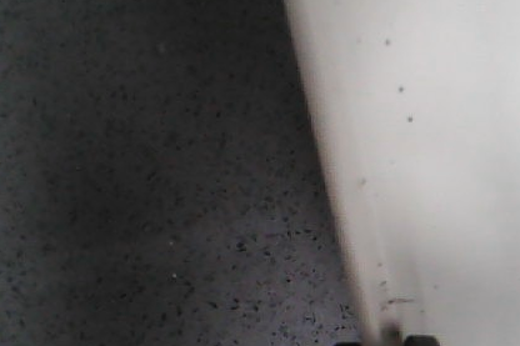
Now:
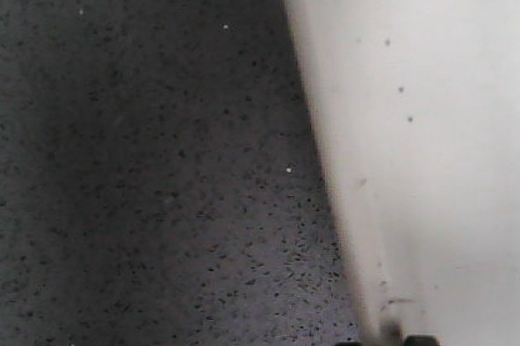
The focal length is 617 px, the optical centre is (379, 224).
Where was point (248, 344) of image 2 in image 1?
[137, 60]
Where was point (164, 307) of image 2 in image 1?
[53, 22]
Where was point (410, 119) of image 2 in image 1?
moved
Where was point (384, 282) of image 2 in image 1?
moved
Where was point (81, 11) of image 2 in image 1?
out of view
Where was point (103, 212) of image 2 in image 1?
out of view
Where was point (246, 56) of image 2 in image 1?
out of view
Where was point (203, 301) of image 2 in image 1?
[91, 18]
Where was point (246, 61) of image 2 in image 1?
out of view
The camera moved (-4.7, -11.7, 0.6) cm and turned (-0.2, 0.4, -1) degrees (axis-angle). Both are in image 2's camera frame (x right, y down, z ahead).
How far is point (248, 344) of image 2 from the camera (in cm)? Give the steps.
Same point in image 1: (137, 60)
Lens distortion: small
Without the rotation = (137, 60) rotated by (0.2, -0.4, 1) degrees = (135, 53)
Disparity in y = 53 - 344 = -291 px
Pixels from centre = 53 - 224 = -171 px
Depth = (focal length * move down - pixels from centre * move ahead) / disparity = (617 * (-11.7) - (-171) * 0.6) / (-291) = (-7218.9 - (-102.6)) / (-291) = -7116.3 / (-291) = 24.5 cm
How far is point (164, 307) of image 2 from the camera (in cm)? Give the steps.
Same point in image 1: (53, 22)
Lens distortion: small
Without the rotation = (53, 22) rotated by (0.2, -0.4, 1) degrees = (51, 13)
Disparity in y = 13 - 307 = -294 px
Pixels from centre = 13 - 224 = -211 px
Depth = (focal length * move down - pixels from centre * move ahead) / disparity = (617 * (-11.7) - (-211) * 0.6) / (-294) = (-7218.9 - (-126.6)) / (-294) = -7092.3 / (-294) = 24.1 cm
